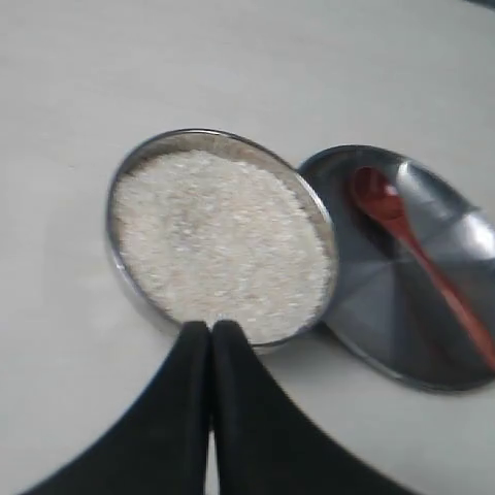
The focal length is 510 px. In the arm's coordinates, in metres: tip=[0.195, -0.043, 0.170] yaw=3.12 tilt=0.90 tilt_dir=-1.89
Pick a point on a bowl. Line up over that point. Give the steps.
Bowl: pixel (111, 221)
Going straight down, the gripper lands at: (87, 434)
Error right in the image ≈ -0.007 m, after correcting for the viewing angle (in raw pixels, the point is right of the landing spot)
Error up in the image ≈ 0.096 m
Image right, in the arm's axes = (cos(yaw), sin(yaw)) = (cos(3.12), sin(3.12)) = (-1.000, 0.022)
Image up, in the arm's axes = (-sin(yaw), cos(yaw)) = (-0.022, -1.000)
Move = error right * image right + error up * image up = -0.007 * (-1.000, 0.022) + 0.096 * (-0.022, -1.000) = (0.005, -0.096) m
Goal = tip + move = (0.195, -0.043) + (0.005, -0.096) = (0.200, -0.139) m
Length of the move = sqrt(0.005^2 + (-0.096)^2) = 0.096 m
Already lined up (within 0.02 m)? 0.096 >= 0.02, so no
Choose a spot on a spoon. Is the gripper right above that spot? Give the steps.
Spoon: pixel (433, 276)
Going straight down, the gripper lands at: (87, 434)
Error right in the image ≈ 0.249 m
Error up in the image ≈ 0.120 m
Image right, in the arm's axes = (cos(yaw), sin(yaw)) = (cos(3.12), sin(3.12)) = (-1.000, 0.022)
Image up, in the arm's axes = (-sin(yaw), cos(yaw)) = (-0.022, -1.000)
Move = error right * image right + error up * image up = 0.249 * (-1.000, 0.022) + 0.120 * (-0.022, -1.000) = (-0.252, -0.115) m
Goal = tip + move = (0.195, -0.043) + (-0.252, -0.115) = (-0.057, -0.158) m
Length of the move = sqrt((-0.252)^2 + (-0.115)^2) = 0.277 m
Lined up (within 0.02 m)? 0.277 >= 0.02, so no
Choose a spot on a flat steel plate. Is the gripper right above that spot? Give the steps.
Flat steel plate: pixel (469, 232)
Going straight down, the gripper lands at: (87, 434)
Error right in the image ≈ 0.293 m
Error up in the image ≈ 0.163 m
Image right, in the arm's axes = (cos(yaw), sin(yaw)) = (cos(3.12), sin(3.12)) = (-1.000, 0.022)
Image up, in the arm's axes = (-sin(yaw), cos(yaw)) = (-0.022, -1.000)
Move = error right * image right + error up * image up = 0.293 * (-1.000, 0.022) + 0.163 * (-0.022, -1.000) = (-0.297, -0.157) m
Goal = tip + move = (0.195, -0.043) + (-0.297, -0.157) = (-0.102, -0.200) m
Length of the move = sqrt((-0.297)^2 + (-0.157)^2) = 0.336 m
Lined up (within 0.02 m)? 0.336 >= 0.02, so no
